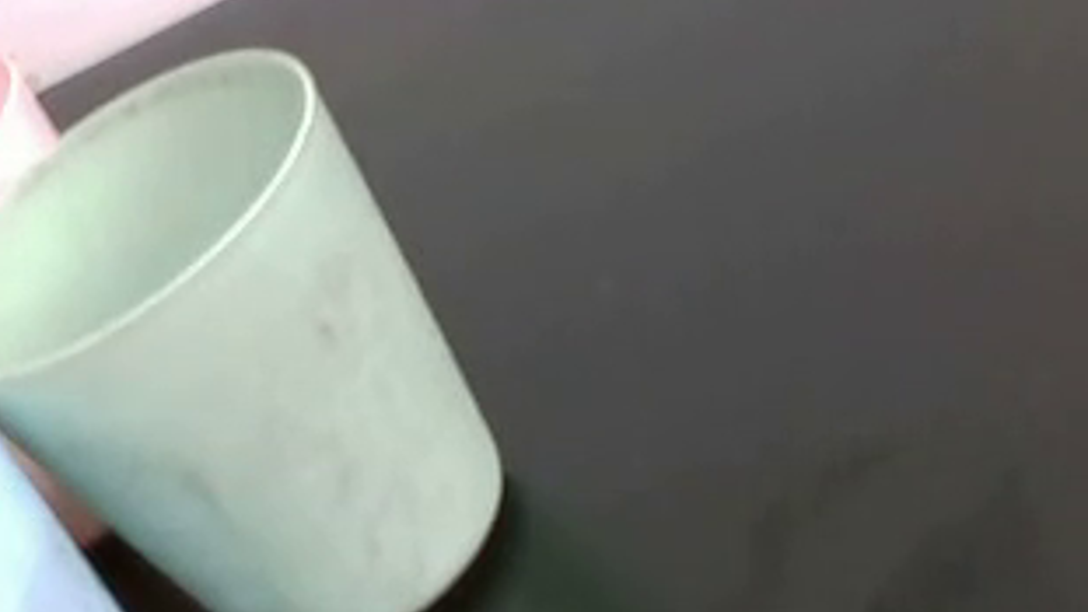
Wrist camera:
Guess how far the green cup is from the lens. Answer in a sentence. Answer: The camera is separated from the green cup by 11.5 in.
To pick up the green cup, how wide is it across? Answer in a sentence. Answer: In reality, the green cup is 2.4 in wide.
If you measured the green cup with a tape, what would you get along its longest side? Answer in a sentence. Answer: The overall length of the green cup works out to 3.8 in.
